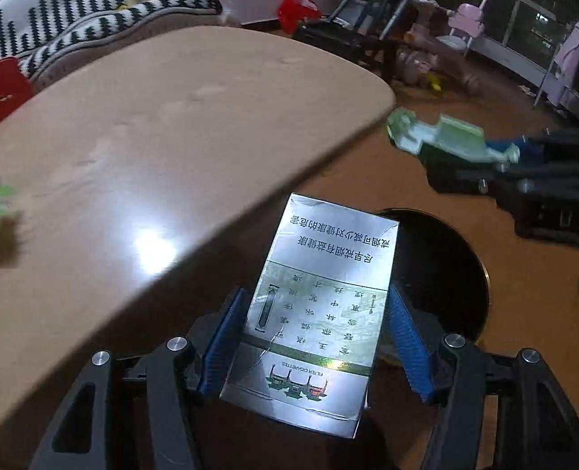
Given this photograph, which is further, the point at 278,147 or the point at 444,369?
the point at 278,147

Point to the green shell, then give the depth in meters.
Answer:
[442,140], 0.129 meters

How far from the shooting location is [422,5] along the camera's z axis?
86.9cm

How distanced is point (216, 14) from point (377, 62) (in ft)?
2.487

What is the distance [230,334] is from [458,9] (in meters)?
1.987

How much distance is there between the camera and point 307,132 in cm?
19.9

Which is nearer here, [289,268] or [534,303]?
[289,268]

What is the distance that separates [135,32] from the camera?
69.0cm

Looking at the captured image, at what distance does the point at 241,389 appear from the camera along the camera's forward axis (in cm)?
9.6

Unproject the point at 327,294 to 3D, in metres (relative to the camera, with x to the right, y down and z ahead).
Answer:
(0.015, 0.024, 0.111)

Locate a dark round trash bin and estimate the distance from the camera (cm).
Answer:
(442, 279), 43.1 cm

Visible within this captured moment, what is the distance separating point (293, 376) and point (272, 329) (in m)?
0.021

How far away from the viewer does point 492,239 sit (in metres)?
0.688

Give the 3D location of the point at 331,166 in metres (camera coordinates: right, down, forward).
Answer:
(0.030, -0.050, 0.195)

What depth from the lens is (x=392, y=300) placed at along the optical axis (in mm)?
106

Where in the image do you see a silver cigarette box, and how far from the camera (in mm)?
(325,301), 109 mm

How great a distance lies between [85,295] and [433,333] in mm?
165

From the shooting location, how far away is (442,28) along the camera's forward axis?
1.153 m

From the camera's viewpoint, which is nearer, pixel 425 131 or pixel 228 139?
pixel 425 131

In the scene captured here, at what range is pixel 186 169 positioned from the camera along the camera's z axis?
17.3 cm
